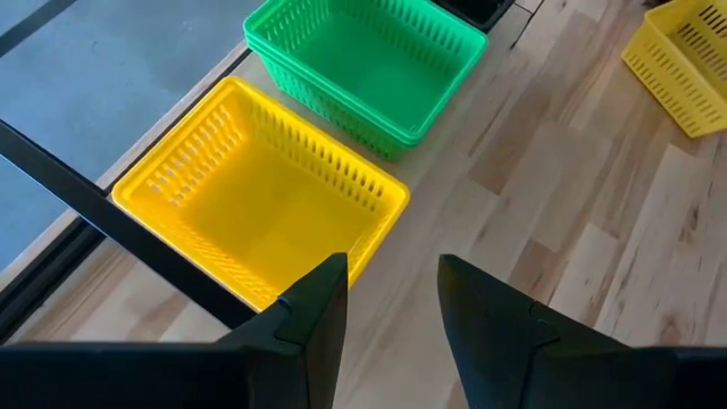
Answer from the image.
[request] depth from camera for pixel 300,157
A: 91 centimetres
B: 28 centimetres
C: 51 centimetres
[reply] B
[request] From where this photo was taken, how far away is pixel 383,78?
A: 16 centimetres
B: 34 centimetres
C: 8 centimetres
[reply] B
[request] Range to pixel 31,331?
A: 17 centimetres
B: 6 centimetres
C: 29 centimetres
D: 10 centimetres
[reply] C
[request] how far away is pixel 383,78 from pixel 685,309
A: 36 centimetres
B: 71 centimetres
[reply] A
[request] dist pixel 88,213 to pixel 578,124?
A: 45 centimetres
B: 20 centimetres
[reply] A
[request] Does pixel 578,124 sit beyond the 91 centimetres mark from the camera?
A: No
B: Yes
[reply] A
